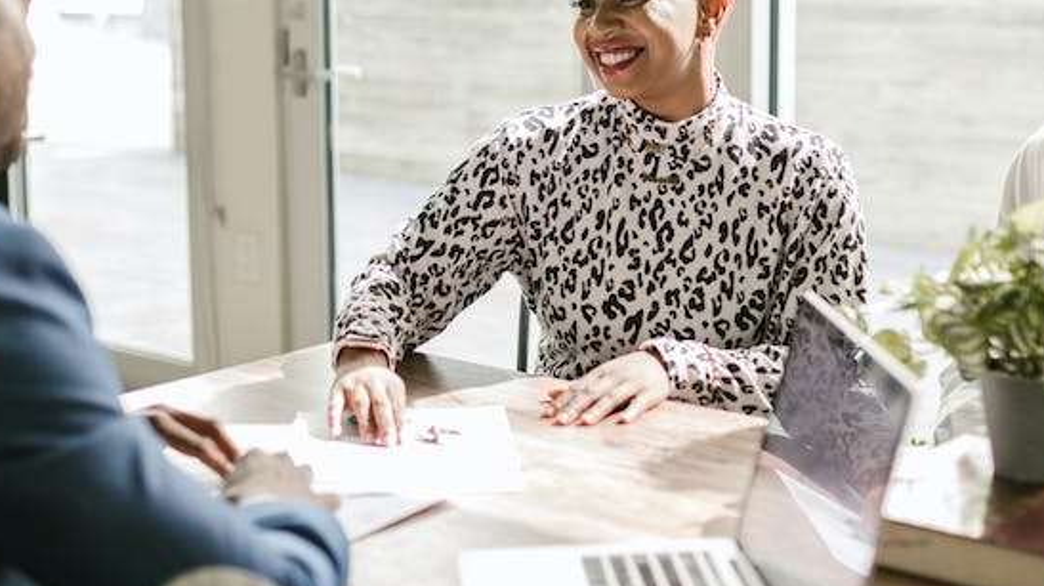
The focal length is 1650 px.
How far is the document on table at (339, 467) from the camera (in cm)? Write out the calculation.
Edge pixels: (241, 443), (517, 443)
Actual size ≈ 26.7 cm
Apparent size = 517 − 241 = 276 px
Distance from the camera = focal length × actual size / apparent size = 1650 × 26.7 / 276 = 159.6 cm
